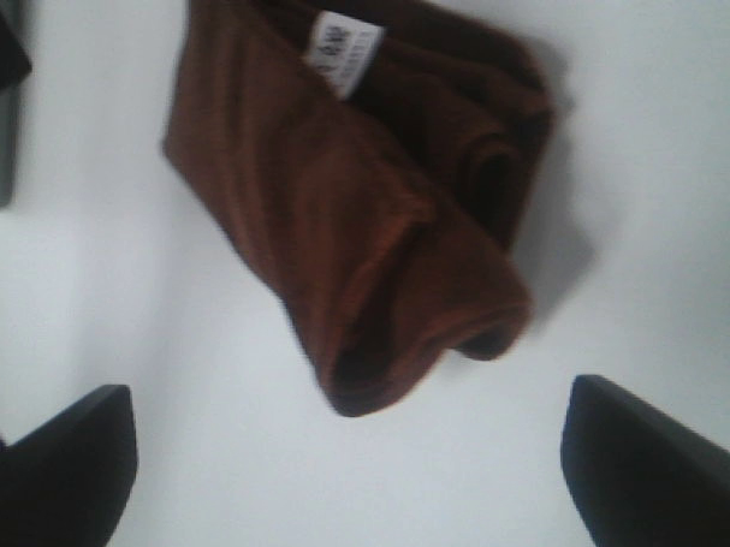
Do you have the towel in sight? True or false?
True
